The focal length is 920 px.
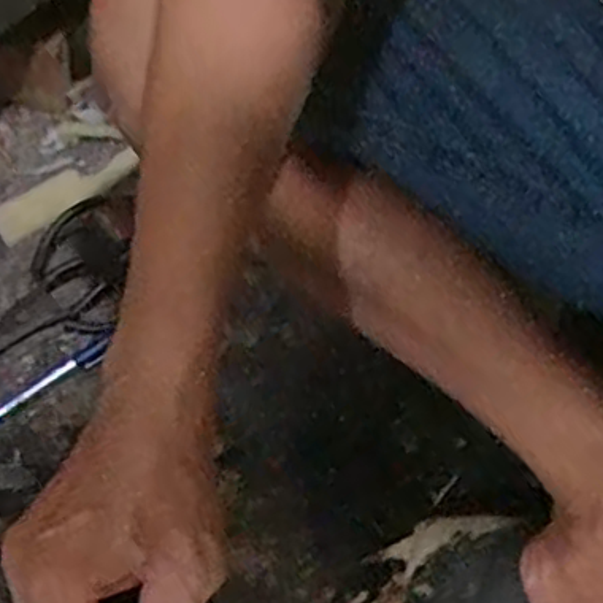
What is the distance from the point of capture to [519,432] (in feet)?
1.565

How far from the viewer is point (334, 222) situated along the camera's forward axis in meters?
0.456

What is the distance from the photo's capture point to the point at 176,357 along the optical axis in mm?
350

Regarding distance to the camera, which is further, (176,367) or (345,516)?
(345,516)

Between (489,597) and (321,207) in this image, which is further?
(489,597)

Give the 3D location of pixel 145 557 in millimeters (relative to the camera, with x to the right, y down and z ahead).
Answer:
(-58, 95, 336)

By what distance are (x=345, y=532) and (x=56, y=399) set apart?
0.231 m

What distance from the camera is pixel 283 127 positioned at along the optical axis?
1.243 ft

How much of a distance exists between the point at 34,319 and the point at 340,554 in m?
0.292

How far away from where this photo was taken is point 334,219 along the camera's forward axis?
0.455 meters

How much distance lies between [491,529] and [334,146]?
248 millimetres

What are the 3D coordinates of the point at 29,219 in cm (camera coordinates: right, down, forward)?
(-22.7, -6.8, 76.8)

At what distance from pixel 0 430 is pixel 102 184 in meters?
0.240

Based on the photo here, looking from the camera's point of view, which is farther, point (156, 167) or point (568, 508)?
point (568, 508)

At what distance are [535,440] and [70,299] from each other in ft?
1.252

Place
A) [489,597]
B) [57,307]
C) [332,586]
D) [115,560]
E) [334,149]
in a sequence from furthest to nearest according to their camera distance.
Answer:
[57,307] > [332,586] > [489,597] > [334,149] > [115,560]

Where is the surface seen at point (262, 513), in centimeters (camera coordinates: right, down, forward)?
(-2.6, 14.3, 61.3)

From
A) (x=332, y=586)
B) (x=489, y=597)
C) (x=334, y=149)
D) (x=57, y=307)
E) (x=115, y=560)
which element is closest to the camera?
(x=115, y=560)

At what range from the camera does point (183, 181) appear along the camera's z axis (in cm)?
35.7

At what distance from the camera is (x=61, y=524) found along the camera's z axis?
1.107ft

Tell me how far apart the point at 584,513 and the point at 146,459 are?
0.240 meters

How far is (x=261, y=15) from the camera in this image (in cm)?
34.3

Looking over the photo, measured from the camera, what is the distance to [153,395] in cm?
35.1
